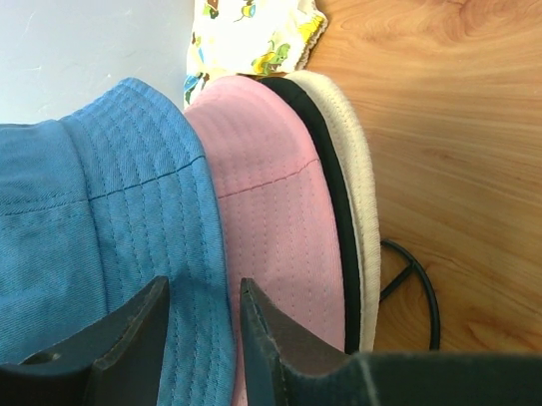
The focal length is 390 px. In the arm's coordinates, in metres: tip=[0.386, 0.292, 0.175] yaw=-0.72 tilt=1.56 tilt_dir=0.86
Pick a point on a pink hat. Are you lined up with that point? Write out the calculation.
Pink hat: pixel (275, 206)
Going straight down, the gripper lands at: (203, 287)
Gap right in the image: about 0.023 m
Gap up in the image: about 0.033 m
Image right, in the arm's axes = (cos(yaw), sin(yaw)) = (cos(-0.72), sin(-0.72)) = (0.752, -0.659)
Image up, in the arm's axes = (-sin(yaw), cos(yaw)) = (0.659, 0.752)
Move = gap right * image right + gap up * image up = 0.023 * (0.752, -0.659) + 0.033 * (0.659, 0.752) = (0.039, 0.010) m
Target = tip + move = (0.386, 0.292) + (0.039, 0.010) = (0.425, 0.302) m
Distance to move = sqrt(0.039^2 + 0.010^2) = 0.040 m
Lined up (within 0.02 m)? 0.040 >= 0.02, so no
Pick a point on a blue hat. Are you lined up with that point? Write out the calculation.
Blue hat: pixel (38, 224)
Going straight down, the gripper lands at: (203, 287)
Gap right in the image: about -0.015 m
Gap up in the image: about 0.016 m
Image right, in the arm's axes = (cos(yaw), sin(yaw)) = (cos(-0.72), sin(-0.72)) = (0.752, -0.659)
Image up, in the arm's axes = (-sin(yaw), cos(yaw)) = (0.659, 0.752)
Move = gap right * image right + gap up * image up = -0.015 * (0.752, -0.659) + 0.016 * (0.659, 0.752) = (-0.001, 0.022) m
Target = tip + move = (0.386, 0.292) + (-0.001, 0.022) = (0.385, 0.314) m
Distance to move = sqrt((-0.001)^2 + 0.022^2) = 0.022 m
Lined up (within 0.02 m)? 0.022 >= 0.02, so no
